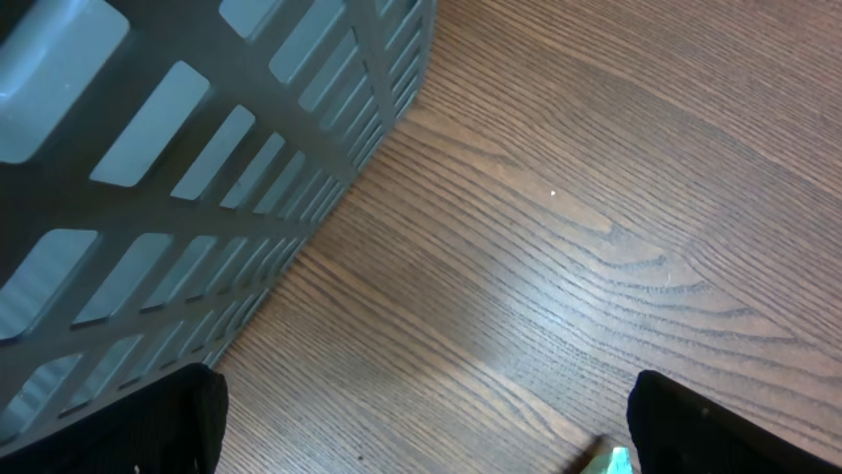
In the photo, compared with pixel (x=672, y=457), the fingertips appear higher.
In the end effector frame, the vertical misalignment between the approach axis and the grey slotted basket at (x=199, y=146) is 4.5 cm up.
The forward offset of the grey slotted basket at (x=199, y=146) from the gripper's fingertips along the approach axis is 3.8 cm.
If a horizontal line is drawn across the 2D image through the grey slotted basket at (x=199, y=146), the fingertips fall below it.
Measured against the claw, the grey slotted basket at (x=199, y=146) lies left.
